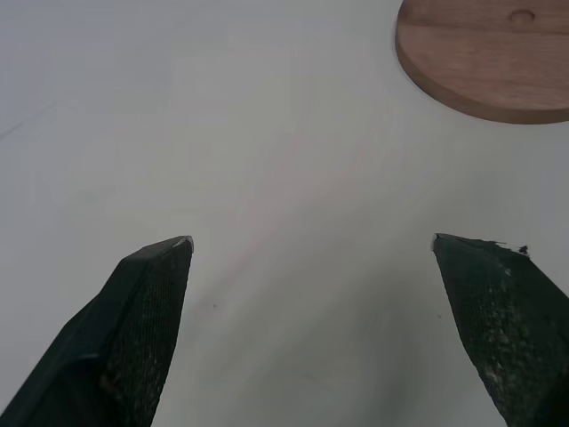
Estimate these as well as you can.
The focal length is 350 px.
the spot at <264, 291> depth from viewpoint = 154 millimetres.
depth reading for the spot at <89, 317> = 62 millimetres.
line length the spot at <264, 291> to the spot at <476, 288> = 93 millimetres.
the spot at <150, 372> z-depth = 71 millimetres.
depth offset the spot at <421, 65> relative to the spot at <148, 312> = 130 millimetres.
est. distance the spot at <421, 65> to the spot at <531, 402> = 187 millimetres.
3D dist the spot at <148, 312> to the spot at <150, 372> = 12 millimetres.
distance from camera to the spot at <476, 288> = 80 millimetres.
